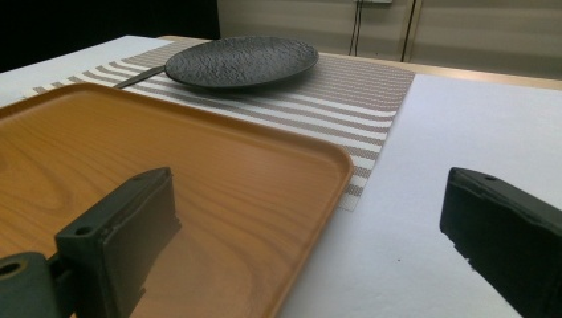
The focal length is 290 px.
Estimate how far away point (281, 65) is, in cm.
39.2
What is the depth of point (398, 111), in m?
0.304
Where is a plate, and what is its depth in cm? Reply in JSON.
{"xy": [243, 62], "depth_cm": 41.2}
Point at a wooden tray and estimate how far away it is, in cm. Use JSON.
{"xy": [88, 134], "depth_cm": 28.2}
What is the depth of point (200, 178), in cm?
22.3
